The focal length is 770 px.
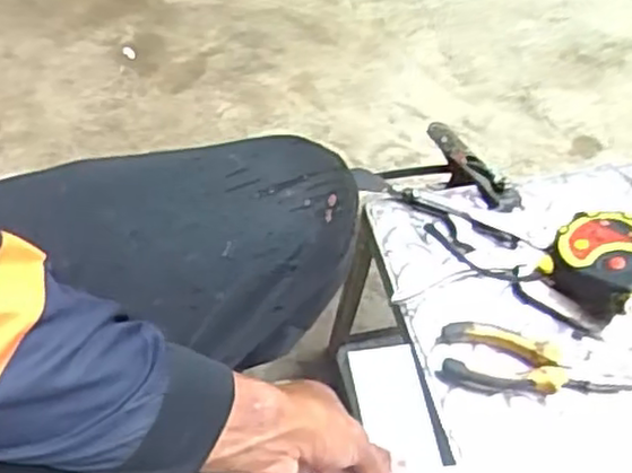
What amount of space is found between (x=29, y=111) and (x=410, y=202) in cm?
66.1

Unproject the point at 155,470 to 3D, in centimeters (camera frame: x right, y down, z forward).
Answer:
(-8.8, 12.7, 40.9)

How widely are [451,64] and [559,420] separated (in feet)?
2.574

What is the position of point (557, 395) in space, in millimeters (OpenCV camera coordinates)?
(184, 124, 621)

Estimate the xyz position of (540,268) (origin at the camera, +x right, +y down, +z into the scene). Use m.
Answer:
(0.184, 0.027, 0.669)

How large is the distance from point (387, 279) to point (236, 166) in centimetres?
25.1

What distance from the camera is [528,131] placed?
3.959ft

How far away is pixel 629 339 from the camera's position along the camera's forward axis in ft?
2.174

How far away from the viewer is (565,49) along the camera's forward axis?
1.308 meters

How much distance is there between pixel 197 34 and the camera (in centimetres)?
124.2

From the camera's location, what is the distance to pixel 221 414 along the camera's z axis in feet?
1.403

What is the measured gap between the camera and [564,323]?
2.175ft

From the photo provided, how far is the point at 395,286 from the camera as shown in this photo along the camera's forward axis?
661mm

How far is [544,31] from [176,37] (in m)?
0.609

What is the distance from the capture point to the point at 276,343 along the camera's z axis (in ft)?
1.668

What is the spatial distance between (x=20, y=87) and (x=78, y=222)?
31.22 inches

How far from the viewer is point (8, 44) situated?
114.7cm

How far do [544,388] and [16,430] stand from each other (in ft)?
1.356
